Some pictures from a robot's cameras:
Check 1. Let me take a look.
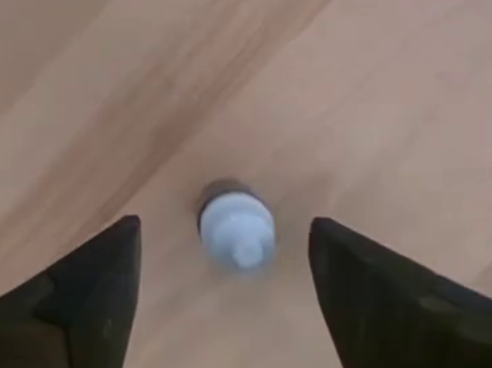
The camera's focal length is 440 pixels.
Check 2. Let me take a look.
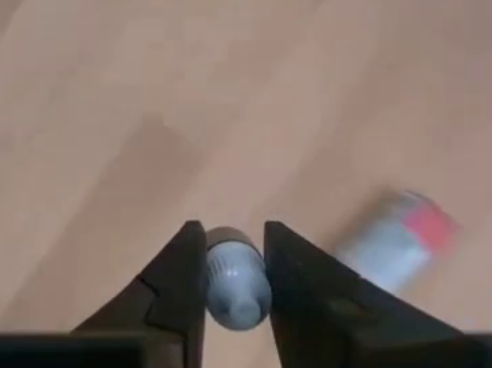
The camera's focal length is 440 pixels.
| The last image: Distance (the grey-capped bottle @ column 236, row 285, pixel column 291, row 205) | 182 millimeters |
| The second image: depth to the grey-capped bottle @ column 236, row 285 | 90 millimeters |
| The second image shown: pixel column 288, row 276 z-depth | 84 millimeters |
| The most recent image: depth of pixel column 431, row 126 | 282 millimeters |
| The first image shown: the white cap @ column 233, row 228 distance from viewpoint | 101 millimeters |
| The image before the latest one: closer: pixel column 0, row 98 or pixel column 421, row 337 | Pixel column 421, row 337 |
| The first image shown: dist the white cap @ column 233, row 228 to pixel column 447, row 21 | 87 millimeters |
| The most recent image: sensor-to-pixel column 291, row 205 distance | 269 millimeters |
